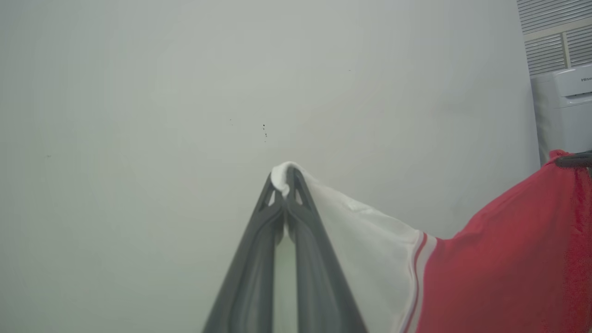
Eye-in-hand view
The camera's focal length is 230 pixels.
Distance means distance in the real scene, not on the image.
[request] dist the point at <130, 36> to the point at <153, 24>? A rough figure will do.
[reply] 5 centimeters.
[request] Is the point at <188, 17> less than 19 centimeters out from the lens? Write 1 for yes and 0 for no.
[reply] 0
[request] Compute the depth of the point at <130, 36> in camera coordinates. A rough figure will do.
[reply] 44 centimeters.
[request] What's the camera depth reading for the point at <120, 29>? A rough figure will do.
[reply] 44 centimeters.
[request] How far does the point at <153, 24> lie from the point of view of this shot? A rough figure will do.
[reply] 45 centimeters.
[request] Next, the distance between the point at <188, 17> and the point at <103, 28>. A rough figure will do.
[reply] 17 centimeters.
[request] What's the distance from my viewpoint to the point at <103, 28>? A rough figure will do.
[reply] 43 centimeters.
